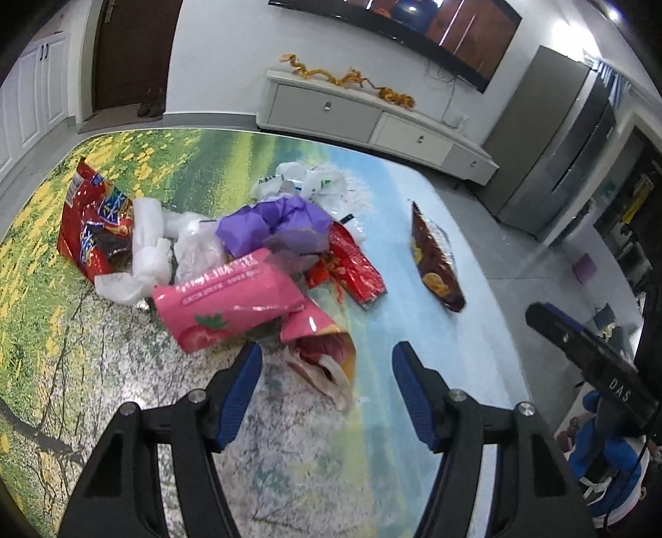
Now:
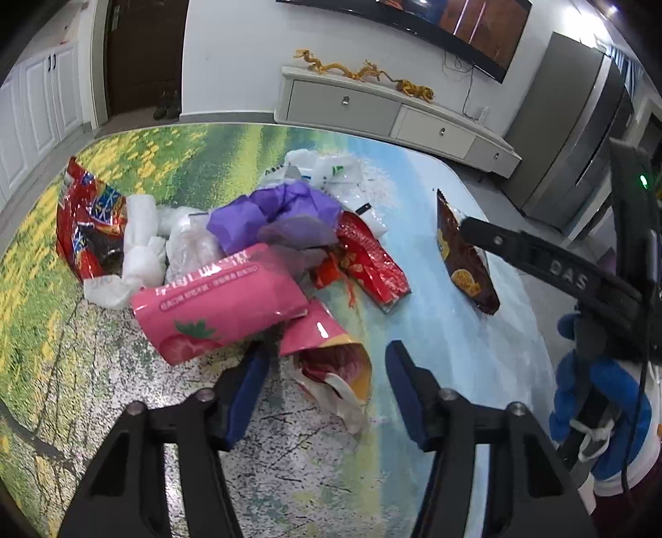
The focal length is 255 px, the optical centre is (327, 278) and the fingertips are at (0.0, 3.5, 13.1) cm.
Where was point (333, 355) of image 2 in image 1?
[323, 344]
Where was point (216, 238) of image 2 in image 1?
[222, 242]
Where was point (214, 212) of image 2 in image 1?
[222, 220]
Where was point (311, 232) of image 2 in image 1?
[309, 241]
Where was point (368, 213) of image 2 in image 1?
[350, 223]
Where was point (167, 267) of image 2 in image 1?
[176, 266]
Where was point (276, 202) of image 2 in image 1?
[277, 214]
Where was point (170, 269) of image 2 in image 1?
[180, 268]
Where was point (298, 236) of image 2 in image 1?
[299, 244]
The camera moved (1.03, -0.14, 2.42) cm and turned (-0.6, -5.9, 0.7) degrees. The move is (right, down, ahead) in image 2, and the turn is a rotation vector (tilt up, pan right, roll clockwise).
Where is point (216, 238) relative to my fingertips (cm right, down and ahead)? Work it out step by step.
Same point in image 1: (222, 242)
Lens distortion: small
Without the rotation = (222, 242) rotated by (0.6, 5.9, -0.7) degrees = (251, 242)
Parallax in x = 251 - 216 = 35 px
Pixels from centre = 251 - 327 = -76 px
Depth = (focal length * move right - pixels from centre * move ahead) / parallax = (255 * 1.03 - (-76) * 2.42) / 35 = (262.65 - (-183.92)) / 35 = 446.57 / 35 = 12.8 cm
Right of the camera ≈ -6.1 cm
Down from the camera ≈ -2.2 cm
Offset = (right, down, depth) - fingertips = (-6.1, -2.2, 12.8) - (0.0, 3.5, 13.1) = (-6.1, -5.7, -0.3) cm
Is that point where the fingertips would close? no
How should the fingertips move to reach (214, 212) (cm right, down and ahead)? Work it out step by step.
Same point in image 1: (222, 220)
Lens distortion: small
Without the rotation = (222, 220) rotated by (0.6, 5.9, -0.7) degrees = (251, 220)
Parallax in x = 251 - 214 = 37 px
Pixels from centre = 251 - 327 = -76 px
Depth = (focal length * move right - pixels from centre * move ahead) / parallax = (255 * 1.03 - (-76) * 2.42) / 37 = (262.65 - (-183.92)) / 37 = 446.57 / 37 = 12.1 cm
Right of the camera ≈ -5.9 cm
Down from the camera ≈ -3.5 cm
Offset = (right, down, depth) - fingertips = (-5.9, -3.5, 12.1) - (0.0, 3.5, 13.1) = (-5.9, -7.0, -1.0) cm
Is that point where the fingertips would close? no
